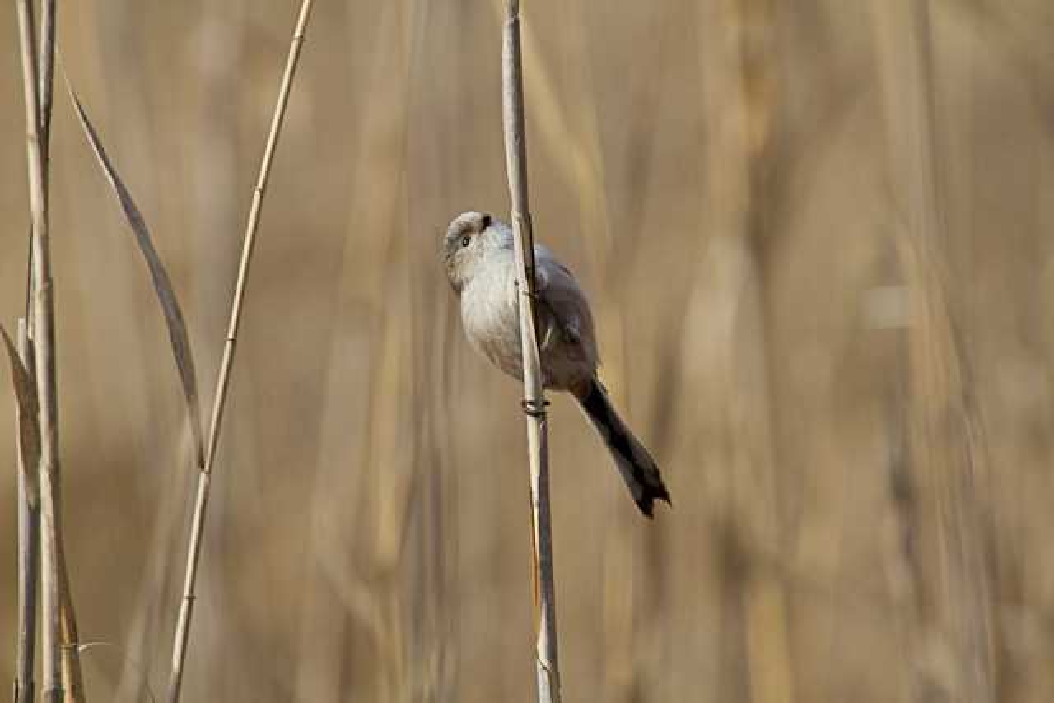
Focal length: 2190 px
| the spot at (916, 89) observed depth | 79.9 cm. |
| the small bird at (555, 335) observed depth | 81.7 cm. |
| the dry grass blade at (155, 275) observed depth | 66.5 cm. |
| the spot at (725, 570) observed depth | 93.4 cm. |
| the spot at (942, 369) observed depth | 82.9 cm. |
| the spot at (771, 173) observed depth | 87.8 cm. |
